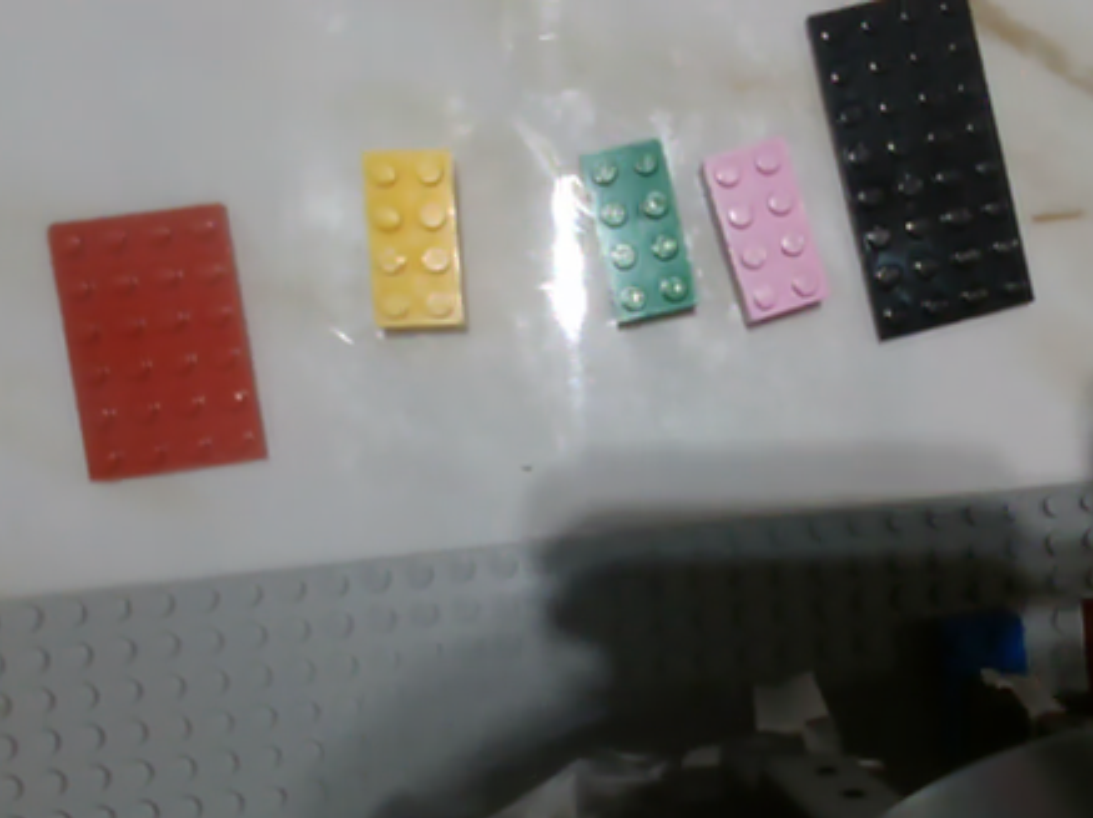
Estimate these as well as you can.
**Question:** If the grey baseplate were pushed to the left in the image, would it end up nearer the photo's centre?
**Answer:** no

**Question:** Moving the blue small Lego block at (981, 644) only sideways to close the gap with the grey baseplate, does it go left or right?
**Answer:** left

**Question:** Taking min over x of the image's centre point and the larger red plate at (158, 342), which would be picked, the object or the centre?
**Answer:** the object

**Question:** Which thirds line would the blue small Lego block at (981, 644) have to cross the centre of the frame to reach: right or left?
**Answer:** left

